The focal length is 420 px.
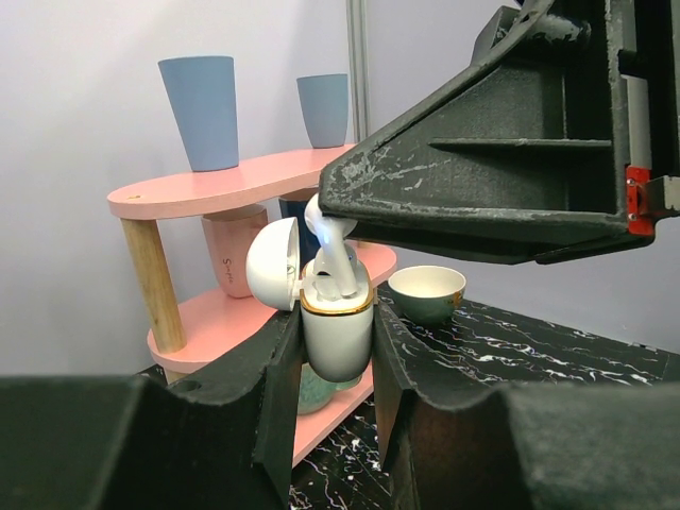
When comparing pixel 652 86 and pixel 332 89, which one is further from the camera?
pixel 332 89

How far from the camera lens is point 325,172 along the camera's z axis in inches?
4.36

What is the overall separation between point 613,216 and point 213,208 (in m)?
0.324

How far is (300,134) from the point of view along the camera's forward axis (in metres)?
0.910

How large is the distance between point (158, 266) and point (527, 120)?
1.217ft

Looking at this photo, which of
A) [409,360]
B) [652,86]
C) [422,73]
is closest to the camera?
[409,360]

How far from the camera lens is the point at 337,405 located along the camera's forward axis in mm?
587

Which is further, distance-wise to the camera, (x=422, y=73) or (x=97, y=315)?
(x=422, y=73)

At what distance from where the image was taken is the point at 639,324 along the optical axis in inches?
29.82

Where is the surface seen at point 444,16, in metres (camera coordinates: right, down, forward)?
(0.206, -0.485, 0.821)

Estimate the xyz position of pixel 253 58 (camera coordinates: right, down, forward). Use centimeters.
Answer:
(-16.9, -38.3, 78.7)

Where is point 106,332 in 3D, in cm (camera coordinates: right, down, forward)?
(-39.3, 12.2, 68.8)

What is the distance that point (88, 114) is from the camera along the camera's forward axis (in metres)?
0.601

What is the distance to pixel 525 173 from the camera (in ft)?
0.394

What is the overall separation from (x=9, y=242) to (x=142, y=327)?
247 millimetres

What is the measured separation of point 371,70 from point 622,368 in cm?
78.8

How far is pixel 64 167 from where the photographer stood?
0.592 meters

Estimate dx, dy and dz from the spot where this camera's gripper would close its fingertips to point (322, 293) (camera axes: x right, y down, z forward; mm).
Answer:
(-4, -9, -30)

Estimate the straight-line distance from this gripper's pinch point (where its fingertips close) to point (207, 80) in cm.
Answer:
41.6

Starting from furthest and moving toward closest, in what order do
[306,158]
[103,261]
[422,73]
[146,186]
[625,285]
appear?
[422,73], [625,285], [103,261], [306,158], [146,186]

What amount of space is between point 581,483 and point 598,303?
906mm

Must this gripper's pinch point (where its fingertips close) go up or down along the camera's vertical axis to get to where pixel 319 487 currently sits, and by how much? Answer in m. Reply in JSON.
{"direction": "down", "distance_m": 0.256}

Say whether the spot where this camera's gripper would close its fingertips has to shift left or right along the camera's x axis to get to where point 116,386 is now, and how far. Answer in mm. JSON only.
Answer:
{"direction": "left", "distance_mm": 16}

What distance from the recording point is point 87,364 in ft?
2.223

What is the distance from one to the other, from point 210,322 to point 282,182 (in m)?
0.199

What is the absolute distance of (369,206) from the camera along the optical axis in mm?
110

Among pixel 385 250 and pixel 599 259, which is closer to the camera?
pixel 385 250
